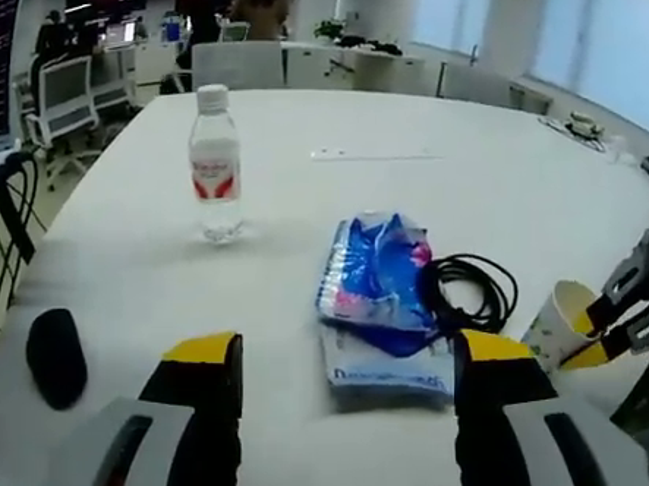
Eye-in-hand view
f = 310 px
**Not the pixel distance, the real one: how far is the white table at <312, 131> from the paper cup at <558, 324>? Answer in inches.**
24.4

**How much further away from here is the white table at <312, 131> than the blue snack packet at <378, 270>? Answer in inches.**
15.1

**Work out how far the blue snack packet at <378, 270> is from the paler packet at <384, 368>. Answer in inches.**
3.7

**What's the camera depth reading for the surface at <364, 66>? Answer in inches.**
127.2

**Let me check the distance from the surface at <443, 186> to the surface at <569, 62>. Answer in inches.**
98.9

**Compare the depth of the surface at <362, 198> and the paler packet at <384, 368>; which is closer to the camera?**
paler packet at <384, 368>

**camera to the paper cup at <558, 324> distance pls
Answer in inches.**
7.3

